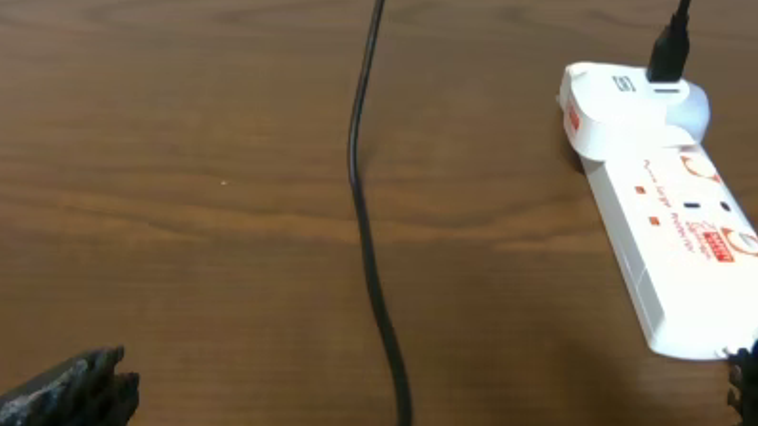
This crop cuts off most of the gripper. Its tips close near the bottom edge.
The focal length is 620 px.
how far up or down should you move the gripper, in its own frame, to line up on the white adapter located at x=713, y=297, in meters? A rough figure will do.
Down: 0.08 m

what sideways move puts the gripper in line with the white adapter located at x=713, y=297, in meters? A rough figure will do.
Right: 0.12 m

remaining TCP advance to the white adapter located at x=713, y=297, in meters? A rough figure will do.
Around 0.14 m

